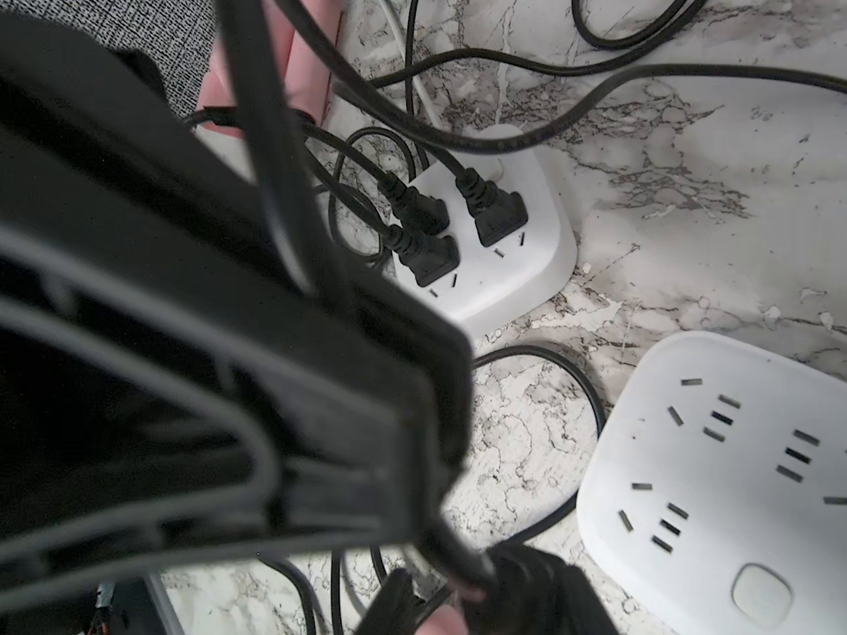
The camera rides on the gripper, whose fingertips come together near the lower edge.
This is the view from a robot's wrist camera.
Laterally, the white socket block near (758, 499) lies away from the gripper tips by 9.3 cm right.
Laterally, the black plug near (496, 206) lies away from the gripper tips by 0.3 cm right.
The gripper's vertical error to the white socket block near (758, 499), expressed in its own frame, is 3.1 cm down.
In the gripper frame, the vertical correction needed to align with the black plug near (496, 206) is 4.0 cm up.
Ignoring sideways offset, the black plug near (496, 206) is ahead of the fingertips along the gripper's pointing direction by 16.1 cm.
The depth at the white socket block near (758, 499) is 16.0 cm.
